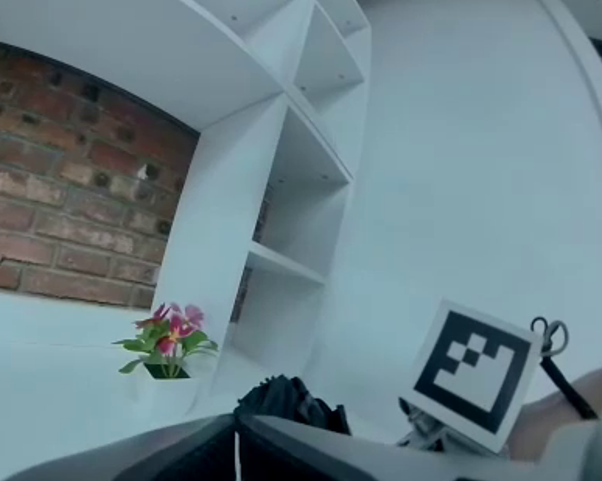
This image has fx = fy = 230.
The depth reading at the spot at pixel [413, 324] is 579 mm.
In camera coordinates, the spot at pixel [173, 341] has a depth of 227 mm.
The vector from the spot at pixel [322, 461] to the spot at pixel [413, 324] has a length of 613 mm.
